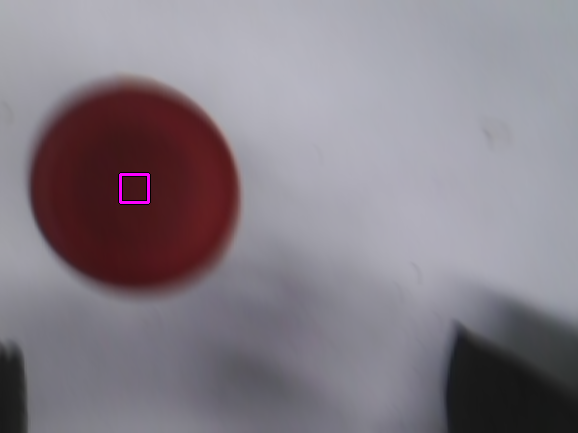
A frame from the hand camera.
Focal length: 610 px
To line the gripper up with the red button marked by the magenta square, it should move 2 centimeters to the left and 4 centimeters up.
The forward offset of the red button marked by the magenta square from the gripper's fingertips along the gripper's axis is 1 centimeter.
